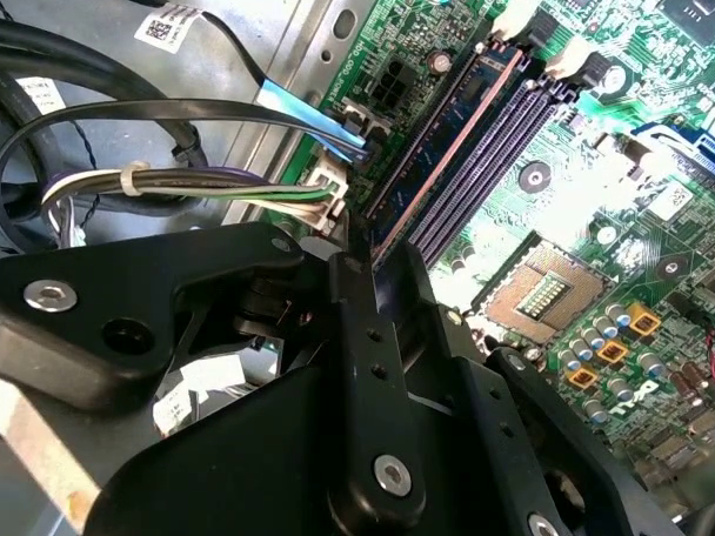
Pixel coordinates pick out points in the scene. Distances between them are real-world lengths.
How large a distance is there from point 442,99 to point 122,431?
5.16 inches

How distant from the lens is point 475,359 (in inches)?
4.37

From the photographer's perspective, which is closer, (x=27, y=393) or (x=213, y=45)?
(x=27, y=393)

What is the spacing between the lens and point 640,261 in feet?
0.625

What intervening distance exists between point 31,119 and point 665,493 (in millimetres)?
323

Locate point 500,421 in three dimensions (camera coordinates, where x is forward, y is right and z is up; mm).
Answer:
(83, 25, -27)

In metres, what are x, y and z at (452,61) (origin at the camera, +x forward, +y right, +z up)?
(0.140, 0.029, 0.062)

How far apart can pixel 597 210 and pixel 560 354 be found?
72 millimetres

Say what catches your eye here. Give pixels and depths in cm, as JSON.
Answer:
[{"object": "ram", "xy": [453, 131], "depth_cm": 13.2}, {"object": "white latches", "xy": [576, 64], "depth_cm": 13.5}]

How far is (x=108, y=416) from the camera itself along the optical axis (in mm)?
64

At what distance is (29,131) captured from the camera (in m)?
0.124

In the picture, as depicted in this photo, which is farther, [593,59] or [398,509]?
[593,59]

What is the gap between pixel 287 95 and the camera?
0.466ft

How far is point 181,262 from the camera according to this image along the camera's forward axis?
8.6 centimetres

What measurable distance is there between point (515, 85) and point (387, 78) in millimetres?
43

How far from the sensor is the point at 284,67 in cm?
16.2

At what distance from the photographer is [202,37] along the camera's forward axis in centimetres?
15.9

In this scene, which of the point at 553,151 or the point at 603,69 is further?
the point at 553,151
